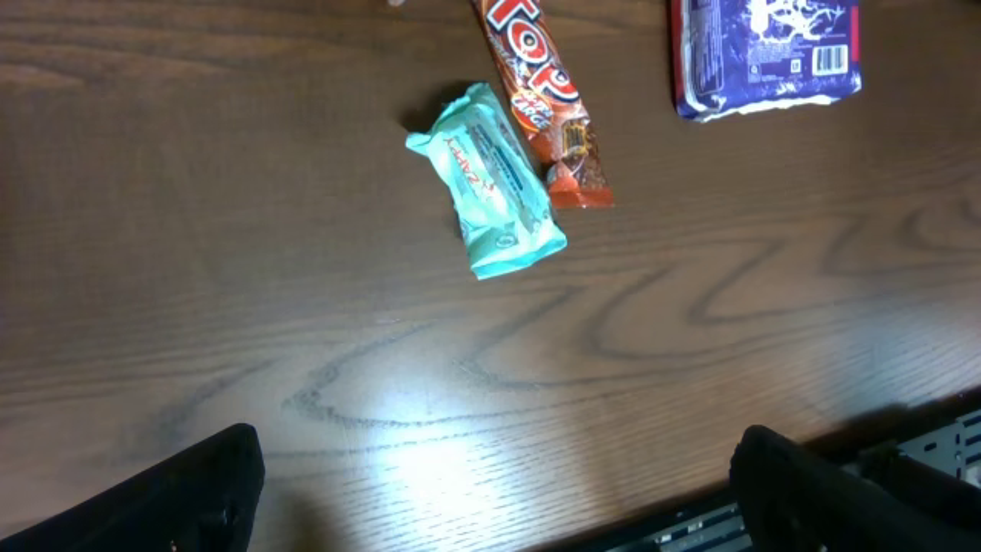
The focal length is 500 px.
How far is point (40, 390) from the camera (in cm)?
29.5
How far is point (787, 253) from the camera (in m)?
0.427
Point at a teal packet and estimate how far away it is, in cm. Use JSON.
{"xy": [512, 235], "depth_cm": 31.5}
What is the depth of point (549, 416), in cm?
38.5
